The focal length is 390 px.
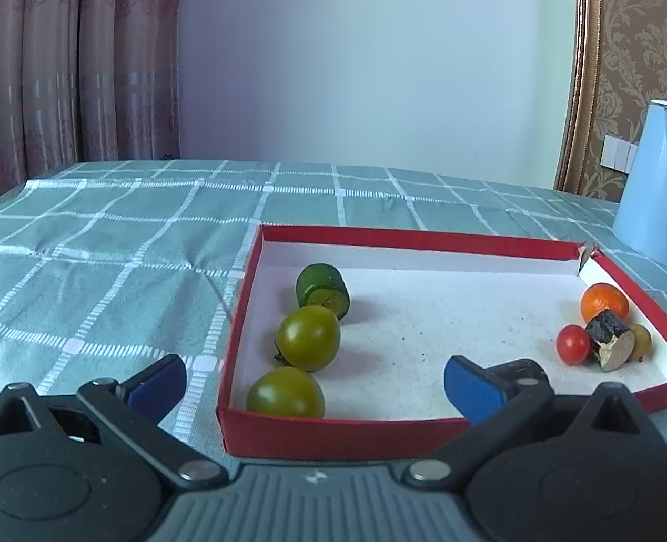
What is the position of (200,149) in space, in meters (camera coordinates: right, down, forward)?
(-0.454, -0.416, 1.244)

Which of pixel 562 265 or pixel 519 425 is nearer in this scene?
pixel 519 425

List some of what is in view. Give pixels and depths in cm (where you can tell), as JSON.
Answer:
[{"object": "small olive fruit", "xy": [641, 341], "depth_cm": 21.9}, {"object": "cut green fruit", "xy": [323, 290], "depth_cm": 23.8}, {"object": "red tomato", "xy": [573, 344], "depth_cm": 22.3}, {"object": "red tray", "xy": [243, 319]}, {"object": "light blue jug", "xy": [664, 193]}]

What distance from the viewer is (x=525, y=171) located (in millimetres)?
1053

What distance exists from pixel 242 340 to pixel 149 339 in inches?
2.26

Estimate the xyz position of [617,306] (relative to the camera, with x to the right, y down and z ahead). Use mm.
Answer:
(221, 28, 246)

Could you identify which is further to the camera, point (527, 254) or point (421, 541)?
point (527, 254)

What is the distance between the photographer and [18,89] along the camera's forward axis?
572 millimetres

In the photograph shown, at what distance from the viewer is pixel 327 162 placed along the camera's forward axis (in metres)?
1.19

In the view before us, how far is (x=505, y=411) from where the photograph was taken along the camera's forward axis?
0.263 ft

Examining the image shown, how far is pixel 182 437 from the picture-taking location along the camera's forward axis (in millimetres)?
162

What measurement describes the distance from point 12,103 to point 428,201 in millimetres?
857

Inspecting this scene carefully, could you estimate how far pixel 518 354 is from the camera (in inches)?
9.35

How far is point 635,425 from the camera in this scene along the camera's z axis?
6.5 centimetres

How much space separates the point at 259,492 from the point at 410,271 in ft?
0.91

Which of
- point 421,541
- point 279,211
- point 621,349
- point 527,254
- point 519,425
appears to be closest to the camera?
point 421,541

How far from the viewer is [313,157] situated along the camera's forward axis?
1.19m

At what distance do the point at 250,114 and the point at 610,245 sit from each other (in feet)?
3.51
